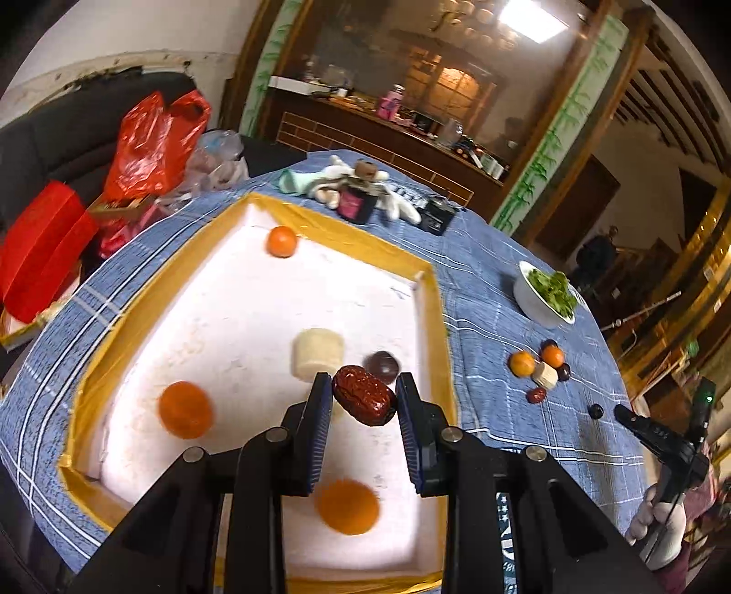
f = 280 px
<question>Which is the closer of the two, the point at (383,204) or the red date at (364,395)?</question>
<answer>the red date at (364,395)</answer>
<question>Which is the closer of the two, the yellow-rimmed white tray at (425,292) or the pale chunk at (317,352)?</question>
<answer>the pale chunk</answer>
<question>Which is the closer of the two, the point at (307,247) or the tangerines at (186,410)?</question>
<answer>the tangerines at (186,410)</answer>
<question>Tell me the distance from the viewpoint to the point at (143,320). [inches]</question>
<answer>~5.8 in</answer>
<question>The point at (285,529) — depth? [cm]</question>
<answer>~12.2 cm</answer>
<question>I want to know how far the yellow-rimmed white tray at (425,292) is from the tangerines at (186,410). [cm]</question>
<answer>~25.7 cm</answer>
